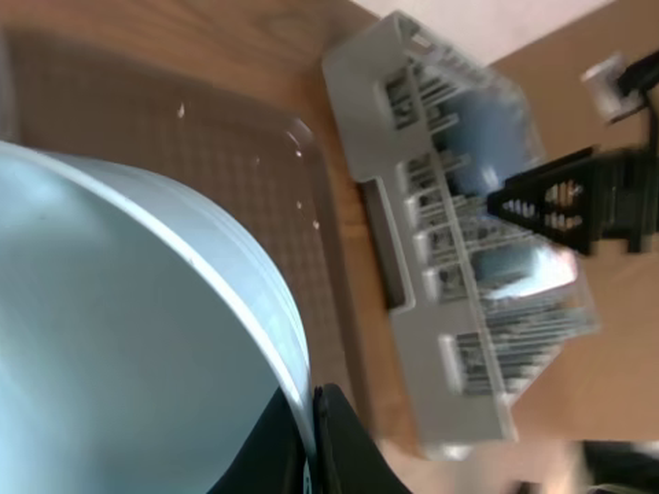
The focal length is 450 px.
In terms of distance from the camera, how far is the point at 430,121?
1.573ft

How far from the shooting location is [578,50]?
88.1cm

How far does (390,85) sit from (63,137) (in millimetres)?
329

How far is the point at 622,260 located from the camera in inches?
34.18

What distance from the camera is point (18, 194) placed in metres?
0.097

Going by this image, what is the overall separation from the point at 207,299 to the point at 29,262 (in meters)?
0.047

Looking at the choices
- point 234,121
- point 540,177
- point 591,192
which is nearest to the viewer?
point 591,192

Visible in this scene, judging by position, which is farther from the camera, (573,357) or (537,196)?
(573,357)

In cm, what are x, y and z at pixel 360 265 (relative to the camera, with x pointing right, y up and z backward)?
(3.3, -2.0, -48.9)

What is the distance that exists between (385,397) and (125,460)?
368 mm

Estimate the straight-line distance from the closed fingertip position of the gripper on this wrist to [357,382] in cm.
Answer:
34.2

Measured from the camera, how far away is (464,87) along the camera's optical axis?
0.594 m

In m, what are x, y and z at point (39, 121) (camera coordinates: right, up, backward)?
(-0.179, 0.078, -0.264)

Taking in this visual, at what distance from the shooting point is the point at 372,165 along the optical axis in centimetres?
49.4

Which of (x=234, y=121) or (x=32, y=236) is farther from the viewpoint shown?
(x=234, y=121)

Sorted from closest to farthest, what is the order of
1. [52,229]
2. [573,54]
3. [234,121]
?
[52,229], [234,121], [573,54]

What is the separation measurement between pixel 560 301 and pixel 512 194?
56.7 cm

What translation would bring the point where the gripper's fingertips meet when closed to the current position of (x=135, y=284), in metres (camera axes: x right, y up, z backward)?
(-0.044, 0.024, -0.017)

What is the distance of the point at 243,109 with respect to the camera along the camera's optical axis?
1.332ft

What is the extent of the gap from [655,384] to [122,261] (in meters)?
1.019

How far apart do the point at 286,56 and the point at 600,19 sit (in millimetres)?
705

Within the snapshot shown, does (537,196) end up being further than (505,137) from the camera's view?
No

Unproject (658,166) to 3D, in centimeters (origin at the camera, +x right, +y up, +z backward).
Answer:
(20.6, 5.0, -29.0)

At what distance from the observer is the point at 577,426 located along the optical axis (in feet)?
3.031

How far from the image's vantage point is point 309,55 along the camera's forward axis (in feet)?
1.693

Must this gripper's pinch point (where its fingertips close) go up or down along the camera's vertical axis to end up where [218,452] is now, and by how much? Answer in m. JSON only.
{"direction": "down", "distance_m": 0.023}

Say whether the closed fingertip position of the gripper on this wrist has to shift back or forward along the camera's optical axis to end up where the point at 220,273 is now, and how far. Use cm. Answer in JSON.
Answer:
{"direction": "back", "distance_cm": 2.7}
